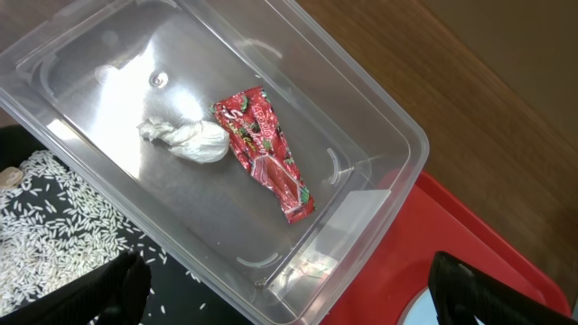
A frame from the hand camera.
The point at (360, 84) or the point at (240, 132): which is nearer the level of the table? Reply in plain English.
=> The one that's lower is the point at (240, 132).
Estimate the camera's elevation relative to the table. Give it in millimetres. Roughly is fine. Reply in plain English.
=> The lens's height over the table is 287 millimeters.
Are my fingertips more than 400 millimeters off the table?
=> No.
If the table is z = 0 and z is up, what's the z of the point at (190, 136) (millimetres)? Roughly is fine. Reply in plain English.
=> The point at (190, 136) is 38 millimeters above the table.
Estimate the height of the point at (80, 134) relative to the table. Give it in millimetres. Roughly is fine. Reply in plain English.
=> The point at (80, 134) is 0 millimeters above the table.
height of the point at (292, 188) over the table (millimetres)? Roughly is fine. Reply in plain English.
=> The point at (292, 188) is 22 millimeters above the table.
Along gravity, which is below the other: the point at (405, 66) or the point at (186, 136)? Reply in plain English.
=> Of the point at (405, 66) and the point at (186, 136), the point at (405, 66) is lower.
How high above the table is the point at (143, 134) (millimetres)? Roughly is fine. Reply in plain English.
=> Relative to the table, the height of the point at (143, 134) is 15 millimeters.
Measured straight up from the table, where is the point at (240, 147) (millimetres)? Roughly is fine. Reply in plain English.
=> Relative to the table, the height of the point at (240, 147) is 16 millimeters.
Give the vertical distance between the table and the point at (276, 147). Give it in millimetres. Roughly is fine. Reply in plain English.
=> Measured up from the table, the point at (276, 147) is at 19 millimeters.
